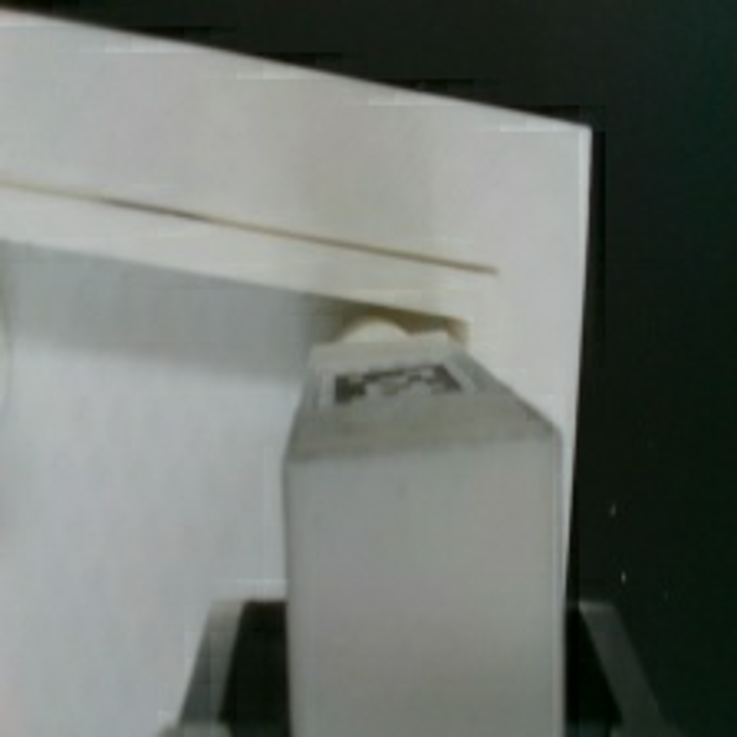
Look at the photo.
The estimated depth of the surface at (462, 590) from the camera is 61 mm.
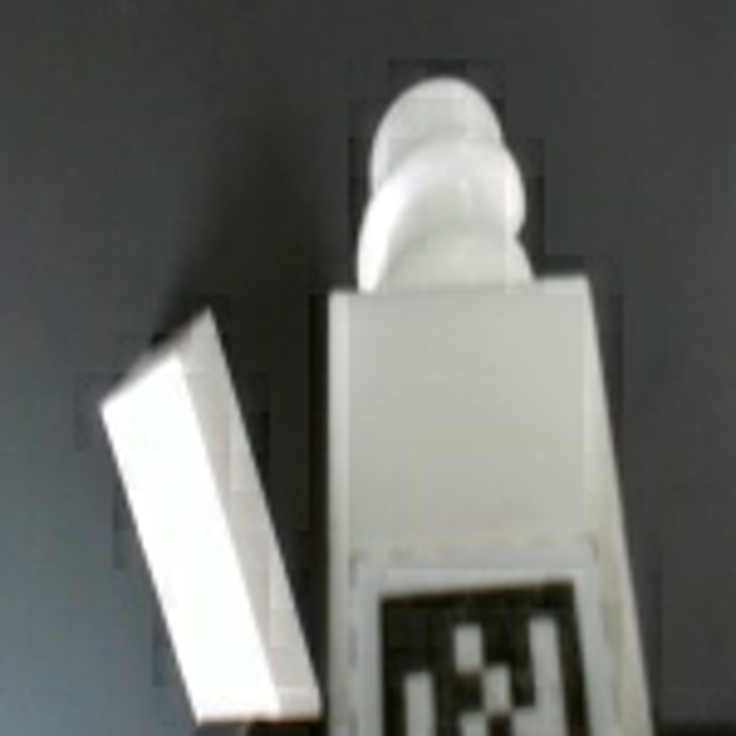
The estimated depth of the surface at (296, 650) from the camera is 218 mm.
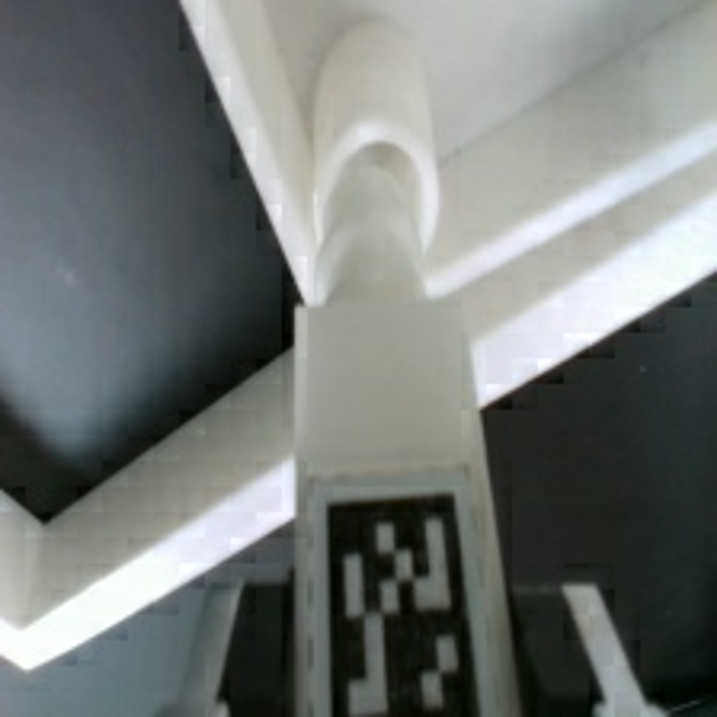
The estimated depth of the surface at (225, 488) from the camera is 193 mm.
